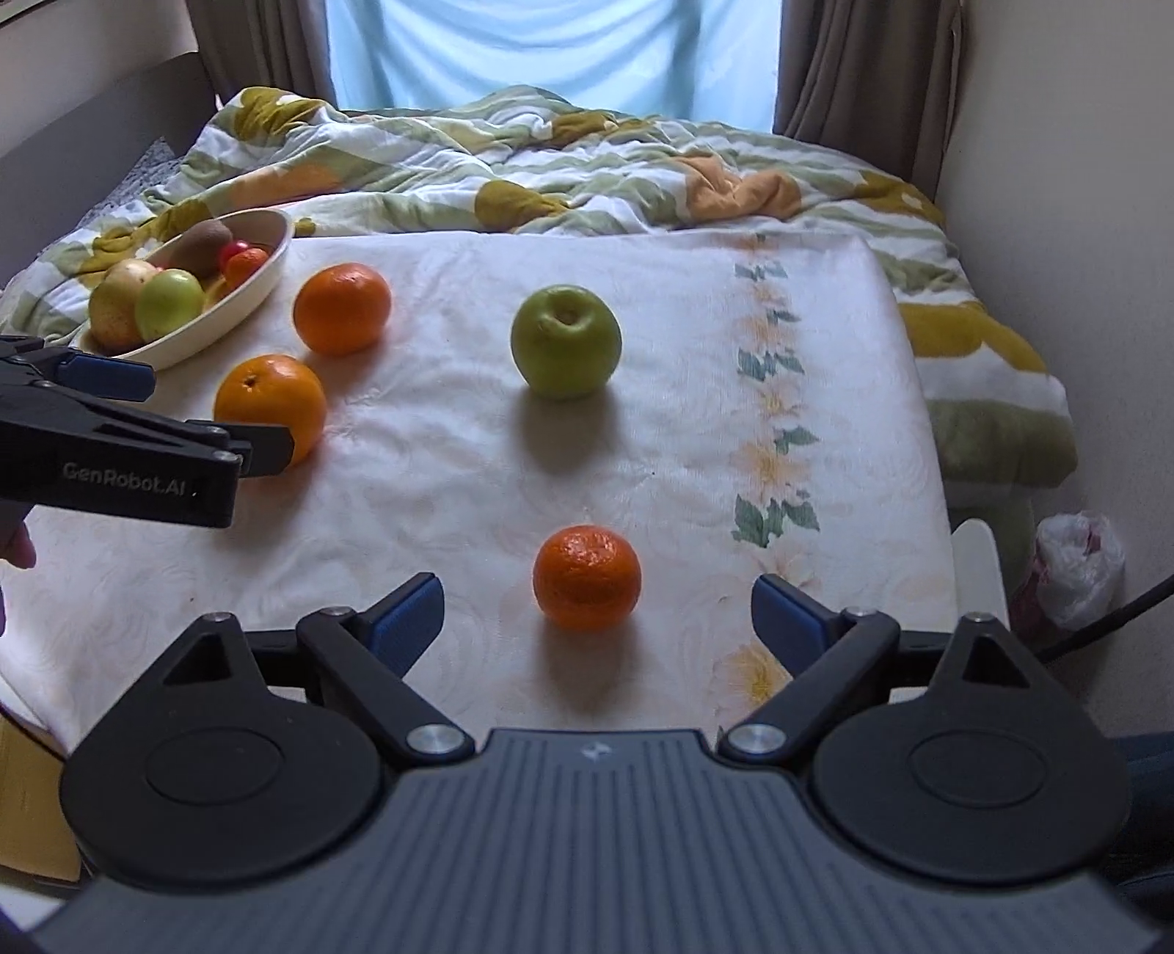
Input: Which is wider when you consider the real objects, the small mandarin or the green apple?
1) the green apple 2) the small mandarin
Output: 1
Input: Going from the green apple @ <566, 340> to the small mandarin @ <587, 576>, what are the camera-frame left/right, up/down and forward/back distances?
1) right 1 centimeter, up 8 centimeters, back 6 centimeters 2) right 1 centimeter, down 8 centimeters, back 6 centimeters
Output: 2
